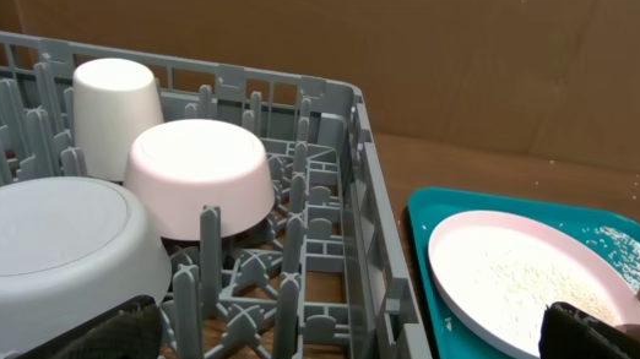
- Which way, right or left, should you tell someone standing in front of the camera and facing it to turn so the white cup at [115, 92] is straight ahead?
= right
- Where would you grab the white cup, its right or left side, to pull it in toward the middle of the image?
= right
- To centre the bowl at [198, 158] in the next shot, should the wrist yaw left or right?
= left
